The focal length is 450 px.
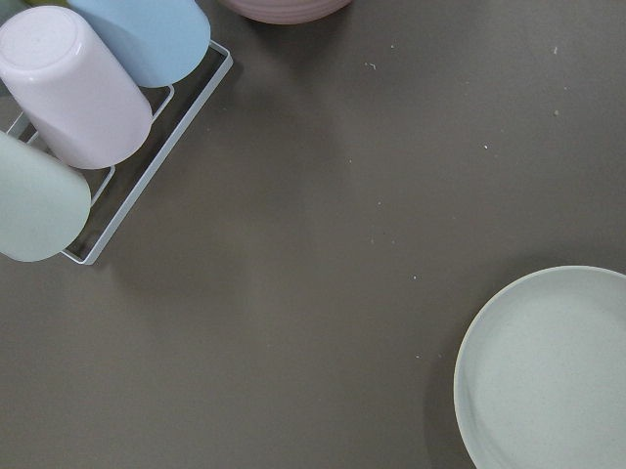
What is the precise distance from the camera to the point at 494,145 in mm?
402

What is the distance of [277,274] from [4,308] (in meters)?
0.242

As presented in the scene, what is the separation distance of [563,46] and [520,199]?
15.0 centimetres

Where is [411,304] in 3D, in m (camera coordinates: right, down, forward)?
(0.083, 0.057, 0.386)

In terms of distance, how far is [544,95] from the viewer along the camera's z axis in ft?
1.334

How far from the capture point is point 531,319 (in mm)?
377

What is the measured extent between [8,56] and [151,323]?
0.226m

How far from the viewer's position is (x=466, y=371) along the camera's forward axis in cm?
36.8

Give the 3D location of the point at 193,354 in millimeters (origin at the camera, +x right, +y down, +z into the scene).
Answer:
(-102, 99, 386)

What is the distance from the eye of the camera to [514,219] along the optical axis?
39.3cm

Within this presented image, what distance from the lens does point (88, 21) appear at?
26.9 centimetres

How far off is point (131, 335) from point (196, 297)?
2.51 inches

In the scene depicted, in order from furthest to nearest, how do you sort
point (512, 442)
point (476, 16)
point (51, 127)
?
point (476, 16), point (512, 442), point (51, 127)

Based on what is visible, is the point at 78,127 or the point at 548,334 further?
the point at 548,334

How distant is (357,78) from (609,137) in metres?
0.229

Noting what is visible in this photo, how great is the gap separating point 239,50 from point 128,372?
11.99 inches

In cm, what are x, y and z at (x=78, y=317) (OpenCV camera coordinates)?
(-20.3, 6.9, 39.4)

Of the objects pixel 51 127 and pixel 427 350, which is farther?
pixel 427 350

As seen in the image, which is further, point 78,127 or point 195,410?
point 195,410

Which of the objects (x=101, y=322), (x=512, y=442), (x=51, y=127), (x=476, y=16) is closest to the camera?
(x=51, y=127)

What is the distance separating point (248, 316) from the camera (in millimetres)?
389

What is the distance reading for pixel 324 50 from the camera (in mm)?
420

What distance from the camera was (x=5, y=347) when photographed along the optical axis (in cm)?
39.3
